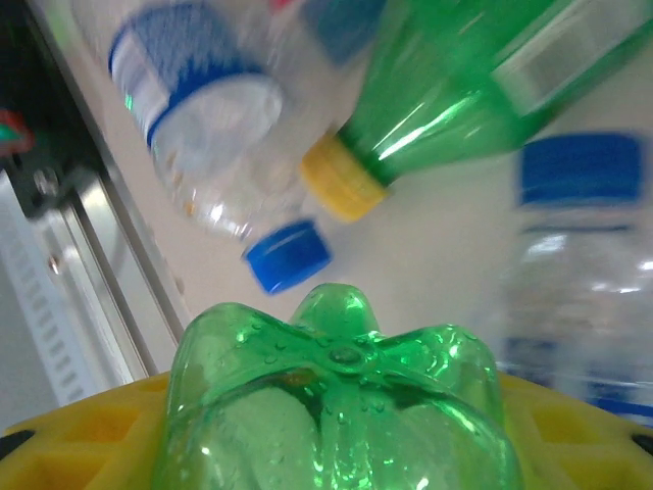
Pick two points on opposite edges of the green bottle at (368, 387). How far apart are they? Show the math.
True size ≈ 6.3 cm
Edge pixels: (168, 387), (499, 387)
Size in the image = 499 - 168 = 331 px
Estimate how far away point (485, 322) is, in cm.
15.1
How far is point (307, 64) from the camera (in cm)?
18.1
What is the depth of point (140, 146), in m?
0.224
